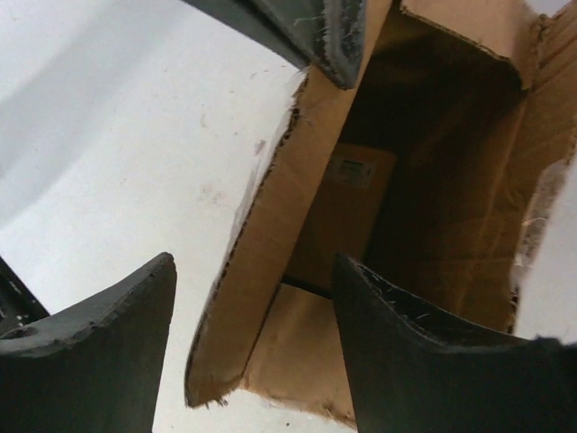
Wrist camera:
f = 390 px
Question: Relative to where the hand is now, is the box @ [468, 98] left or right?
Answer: Right, judging by the image.

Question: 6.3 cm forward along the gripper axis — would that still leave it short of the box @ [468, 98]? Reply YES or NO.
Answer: YES

